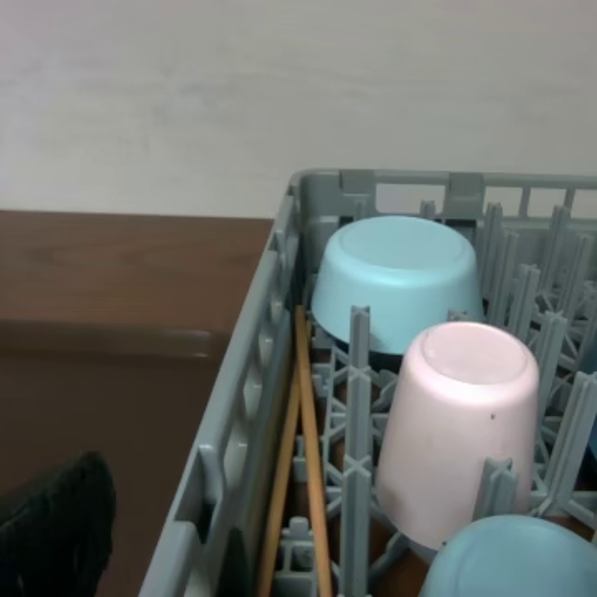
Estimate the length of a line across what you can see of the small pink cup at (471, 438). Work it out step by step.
Actual span ≈ 6.1 cm
Endpoints: (387, 427), (532, 446)
Apparent span = √((532 − 387)² + (446 − 427)²) = 146 px
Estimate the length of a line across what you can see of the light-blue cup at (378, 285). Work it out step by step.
Actual span ≈ 10.3 cm
Endpoints: (315, 285), (478, 285)
Apparent span = 478 − 315 = 163 px
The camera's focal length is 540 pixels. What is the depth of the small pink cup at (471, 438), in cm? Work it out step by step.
Distance from the camera = focal length × actual span ÷ apparent span = 540 × 6.1 ÷ 146 = 22.6 cm
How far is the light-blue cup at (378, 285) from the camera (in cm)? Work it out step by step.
Distance from the camera = focal length × actual span ÷ apparent span = 540 × 10.3 ÷ 163 = 34.1 cm
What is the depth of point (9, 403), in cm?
34.5
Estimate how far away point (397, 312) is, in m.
0.317
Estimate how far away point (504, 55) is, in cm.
53.4
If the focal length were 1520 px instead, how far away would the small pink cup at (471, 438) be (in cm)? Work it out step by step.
Distance from the camera = focal length × actual span ÷ apparent span = 1520 × 6.1 ÷ 146 = 63.5 cm
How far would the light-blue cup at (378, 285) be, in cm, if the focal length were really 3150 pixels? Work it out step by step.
Distance from the camera = focal length × actual span ÷ apparent span = 3150 × 10.3 ÷ 163 = 199.0 cm
